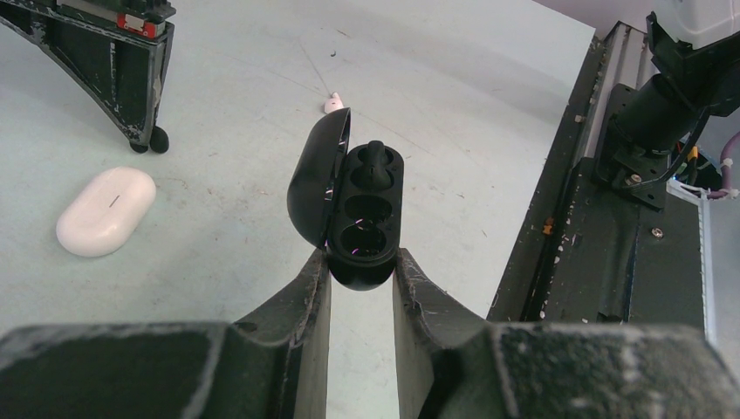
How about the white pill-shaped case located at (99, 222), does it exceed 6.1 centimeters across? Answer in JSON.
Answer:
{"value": false}
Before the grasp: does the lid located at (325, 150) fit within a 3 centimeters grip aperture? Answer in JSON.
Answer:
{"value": true}
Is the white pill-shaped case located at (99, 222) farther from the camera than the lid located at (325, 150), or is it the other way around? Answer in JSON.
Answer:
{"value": "white pill-shaped case"}
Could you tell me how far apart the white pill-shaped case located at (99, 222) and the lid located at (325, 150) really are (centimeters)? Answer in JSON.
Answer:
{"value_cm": 18.2}
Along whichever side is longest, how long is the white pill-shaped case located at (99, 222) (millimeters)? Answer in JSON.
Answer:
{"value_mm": 65}
